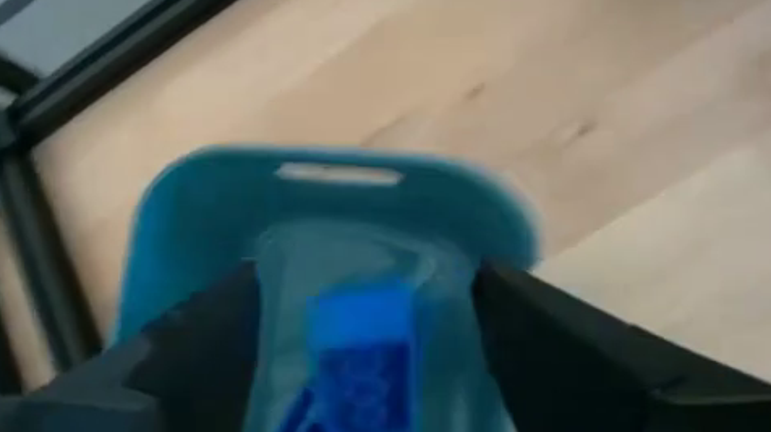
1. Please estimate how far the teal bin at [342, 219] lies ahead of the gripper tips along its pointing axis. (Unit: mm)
130
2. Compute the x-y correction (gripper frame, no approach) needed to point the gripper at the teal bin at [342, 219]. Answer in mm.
2 left and 41 down
